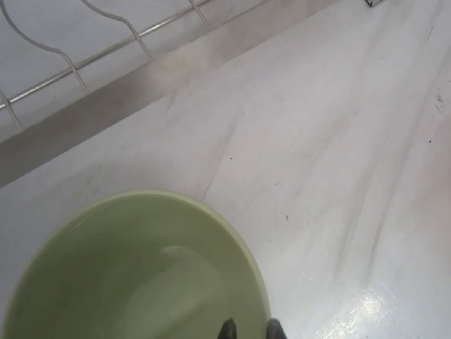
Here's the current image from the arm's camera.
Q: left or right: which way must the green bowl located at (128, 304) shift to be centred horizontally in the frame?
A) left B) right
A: B) right
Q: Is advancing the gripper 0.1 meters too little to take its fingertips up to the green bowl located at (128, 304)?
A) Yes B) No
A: B) No
